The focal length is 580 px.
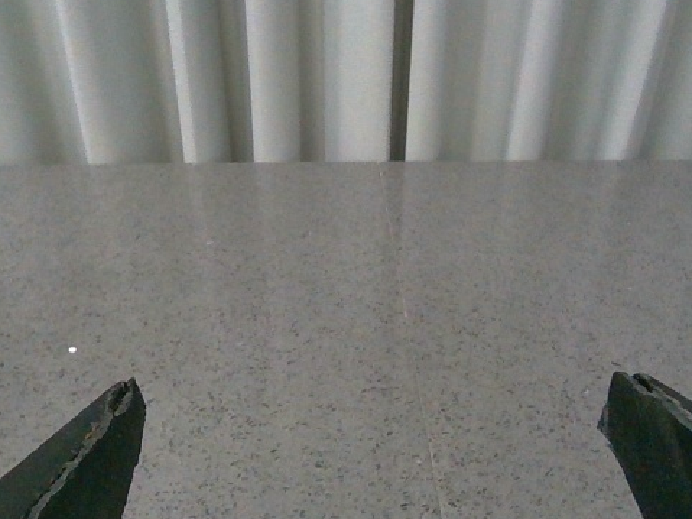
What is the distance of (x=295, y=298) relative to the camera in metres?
0.415

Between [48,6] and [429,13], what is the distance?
0.403 m

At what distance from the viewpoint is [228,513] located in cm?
25.7

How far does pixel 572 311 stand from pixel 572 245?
105 millimetres

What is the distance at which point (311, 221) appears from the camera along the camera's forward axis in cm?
52.9

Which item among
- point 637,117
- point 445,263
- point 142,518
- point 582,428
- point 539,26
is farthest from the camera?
point 637,117

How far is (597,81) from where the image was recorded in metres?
0.675

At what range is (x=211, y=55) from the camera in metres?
0.636

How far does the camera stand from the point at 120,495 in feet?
0.289

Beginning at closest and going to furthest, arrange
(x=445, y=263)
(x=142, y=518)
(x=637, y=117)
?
(x=142, y=518), (x=445, y=263), (x=637, y=117)

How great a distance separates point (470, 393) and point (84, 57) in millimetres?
533

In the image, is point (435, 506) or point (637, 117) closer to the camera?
point (435, 506)

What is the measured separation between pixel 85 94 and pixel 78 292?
0.996 feet

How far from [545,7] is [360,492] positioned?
0.544 metres

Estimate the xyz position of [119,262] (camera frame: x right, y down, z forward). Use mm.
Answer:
(-185, 2, 459)

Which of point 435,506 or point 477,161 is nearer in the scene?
point 435,506

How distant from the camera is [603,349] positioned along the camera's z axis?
1.212ft

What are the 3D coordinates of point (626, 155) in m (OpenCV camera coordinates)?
(0.328, -0.122, 0.694)

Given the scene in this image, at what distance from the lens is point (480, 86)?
2.205 ft

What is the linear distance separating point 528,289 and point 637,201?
0.224m

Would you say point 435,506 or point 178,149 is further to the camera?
point 178,149

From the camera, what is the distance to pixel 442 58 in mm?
637

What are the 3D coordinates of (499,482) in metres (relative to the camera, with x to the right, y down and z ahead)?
(0.073, 0.106, 0.277)
